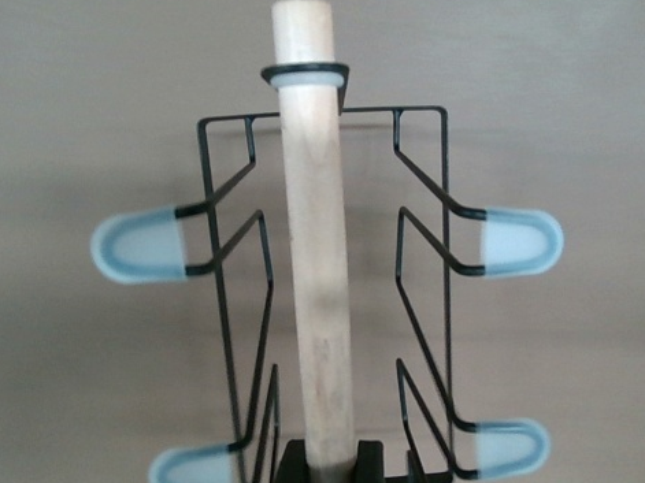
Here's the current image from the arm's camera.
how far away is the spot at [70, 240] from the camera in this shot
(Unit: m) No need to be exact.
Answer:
0.40 m, roughly.
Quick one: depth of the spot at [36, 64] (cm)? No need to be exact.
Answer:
Looks like 37 cm.
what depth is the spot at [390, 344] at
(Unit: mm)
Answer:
About 409 mm from the camera.
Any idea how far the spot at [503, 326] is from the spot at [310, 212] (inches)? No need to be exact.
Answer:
Around 12 in.
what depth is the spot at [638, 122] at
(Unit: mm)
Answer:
The spot at [638, 122] sits about 359 mm away.
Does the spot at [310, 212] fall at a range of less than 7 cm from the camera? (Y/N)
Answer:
N.
